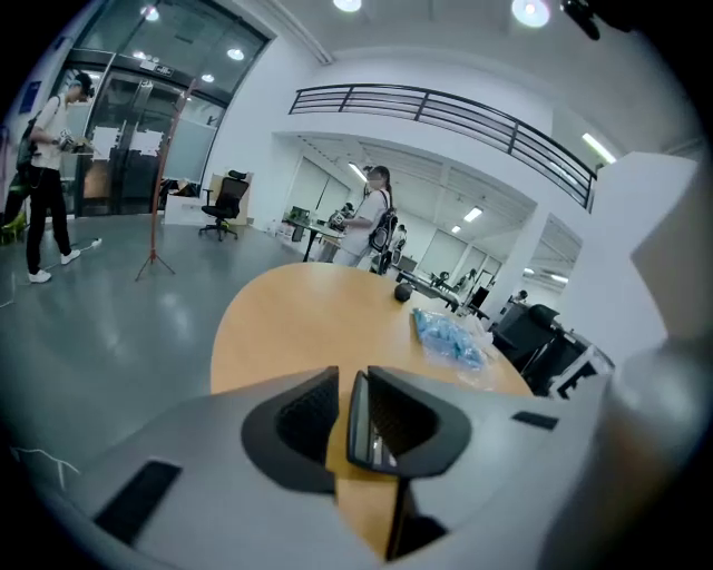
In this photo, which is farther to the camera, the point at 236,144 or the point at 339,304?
the point at 236,144

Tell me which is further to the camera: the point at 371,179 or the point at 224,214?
the point at 224,214

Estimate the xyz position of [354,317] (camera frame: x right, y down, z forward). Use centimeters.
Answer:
(0.3, 8.9, 43.4)

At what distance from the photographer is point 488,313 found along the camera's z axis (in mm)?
1927

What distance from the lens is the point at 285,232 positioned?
15.207 ft

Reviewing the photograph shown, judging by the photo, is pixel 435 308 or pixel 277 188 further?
pixel 277 188

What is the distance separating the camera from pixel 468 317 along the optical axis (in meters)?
0.61

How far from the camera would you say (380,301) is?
0.60 m

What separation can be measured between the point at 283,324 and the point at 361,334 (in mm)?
175

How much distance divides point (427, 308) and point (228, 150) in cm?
444.2

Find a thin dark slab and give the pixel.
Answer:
[360,413]

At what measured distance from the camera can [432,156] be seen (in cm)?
194.0

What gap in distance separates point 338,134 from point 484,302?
365.0 cm

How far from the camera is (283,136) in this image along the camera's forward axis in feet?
10.42

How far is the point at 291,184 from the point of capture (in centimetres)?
422.2

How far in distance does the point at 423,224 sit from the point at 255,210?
16.811 ft

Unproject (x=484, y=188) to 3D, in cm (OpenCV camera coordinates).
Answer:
(234.1, -171.6, 232.8)

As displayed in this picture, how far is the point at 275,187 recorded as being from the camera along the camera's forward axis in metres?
3.91
